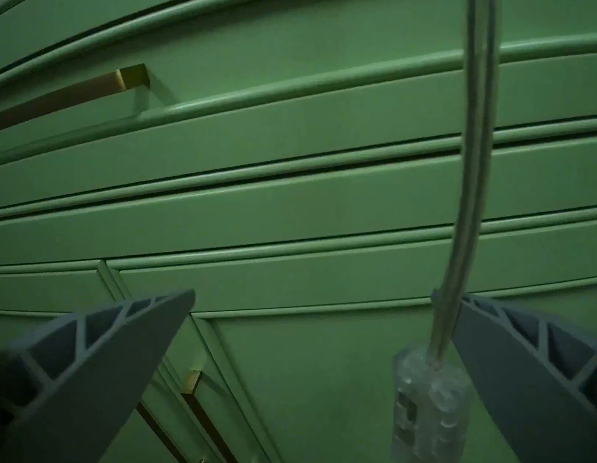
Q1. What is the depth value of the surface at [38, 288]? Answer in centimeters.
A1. approx. 27.8 cm

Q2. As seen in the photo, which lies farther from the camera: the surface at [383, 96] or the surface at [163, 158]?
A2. the surface at [163, 158]

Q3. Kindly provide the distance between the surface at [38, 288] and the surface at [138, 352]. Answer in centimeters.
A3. approx. 26.0 cm

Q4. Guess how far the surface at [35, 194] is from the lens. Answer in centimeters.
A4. approx. 22.7 cm

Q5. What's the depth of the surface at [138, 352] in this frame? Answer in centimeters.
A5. approx. 8.8 cm

